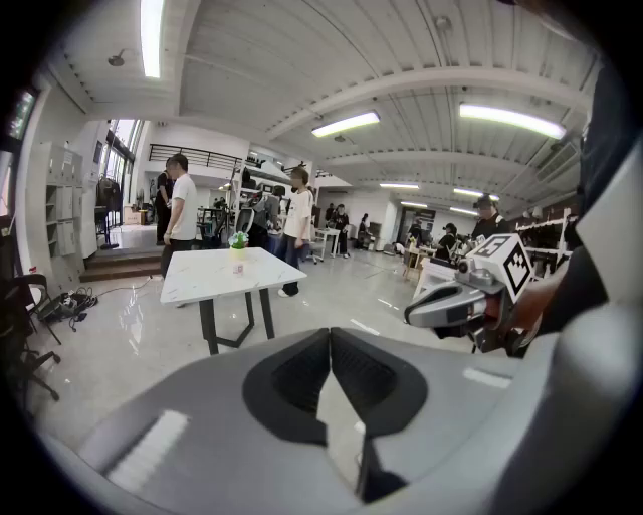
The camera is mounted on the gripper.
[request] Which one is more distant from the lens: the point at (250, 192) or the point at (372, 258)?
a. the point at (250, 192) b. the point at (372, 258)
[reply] b.
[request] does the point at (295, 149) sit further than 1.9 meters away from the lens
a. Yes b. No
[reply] a.
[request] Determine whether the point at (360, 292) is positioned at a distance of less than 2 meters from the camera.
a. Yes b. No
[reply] b.
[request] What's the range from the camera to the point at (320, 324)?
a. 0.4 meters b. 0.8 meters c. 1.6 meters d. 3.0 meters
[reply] c.
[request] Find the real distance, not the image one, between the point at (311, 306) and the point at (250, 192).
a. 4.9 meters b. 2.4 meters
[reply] b.
